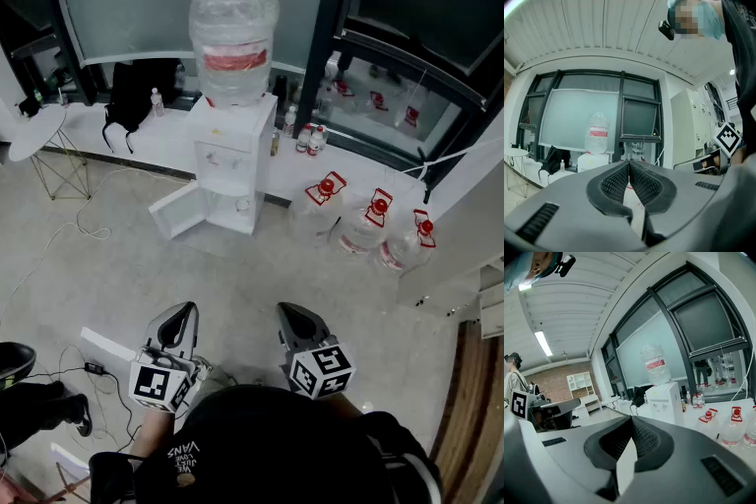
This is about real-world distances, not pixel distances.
From the spot at (568, 161), how far is the spot at (654, 122)? A rough figure will do. Write numbers in words.
=> seven feet
Okay, the spot at (654, 122) versus the dispenser near (593, 160): which one's closer to the camera?
=> the dispenser near (593, 160)
What's the range from the camera to the spot at (647, 132)? A rough figure will do. Write numbers in words.
=> five feet
Say the depth of the spot at (568, 161). A rough figure will do. Write numbers in words.
=> four feet
